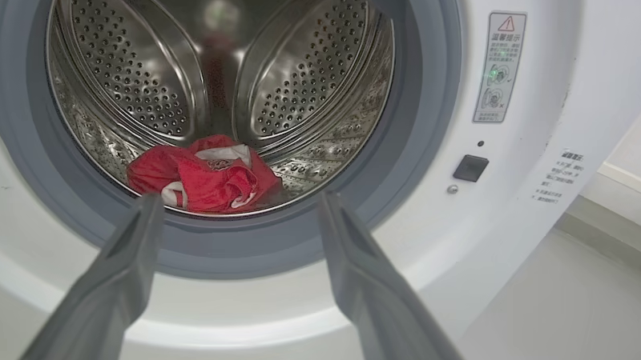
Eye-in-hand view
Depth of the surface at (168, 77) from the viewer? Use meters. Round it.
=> 0.63
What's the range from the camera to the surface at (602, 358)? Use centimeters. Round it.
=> 100
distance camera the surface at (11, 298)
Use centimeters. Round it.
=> 31
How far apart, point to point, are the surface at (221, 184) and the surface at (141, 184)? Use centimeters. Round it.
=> 11
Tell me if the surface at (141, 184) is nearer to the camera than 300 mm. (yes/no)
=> No
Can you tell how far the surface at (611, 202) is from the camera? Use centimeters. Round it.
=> 174
